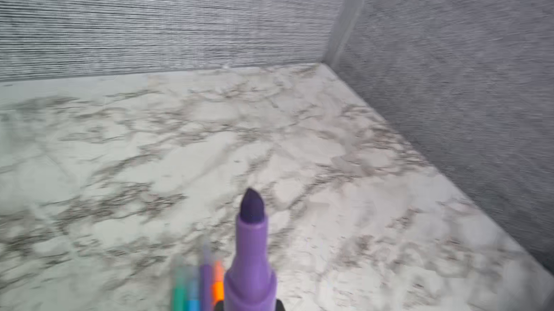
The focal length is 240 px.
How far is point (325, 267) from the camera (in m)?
0.337
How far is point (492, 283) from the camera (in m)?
0.387
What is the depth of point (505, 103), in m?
0.478
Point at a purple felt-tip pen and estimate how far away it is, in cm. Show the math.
Position in the image: (250, 283)
Edges: (224, 285), (276, 285)
Span in the image = 276 - 224 = 52 px
Physical span: about 1.4 cm
Depth = focal length * physical span / span in the image = 240 * 1.4 / 52 = 6.5 cm
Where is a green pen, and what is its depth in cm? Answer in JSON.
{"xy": [178, 266], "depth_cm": 29.2}
